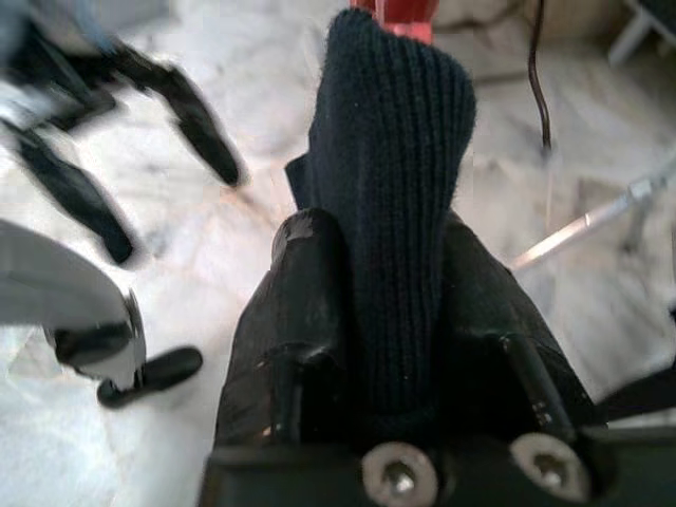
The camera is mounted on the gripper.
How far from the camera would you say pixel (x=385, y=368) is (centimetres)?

That's 6 cm.

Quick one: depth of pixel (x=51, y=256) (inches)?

Around 15 in.

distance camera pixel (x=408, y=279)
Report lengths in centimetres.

It's roughly 6 cm from the lens.

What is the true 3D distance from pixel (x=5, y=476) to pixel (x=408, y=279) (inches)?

About 40 in, straight-line.

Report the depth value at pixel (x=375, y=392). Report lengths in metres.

Approximately 0.06 m.

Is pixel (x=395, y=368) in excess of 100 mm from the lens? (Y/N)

N

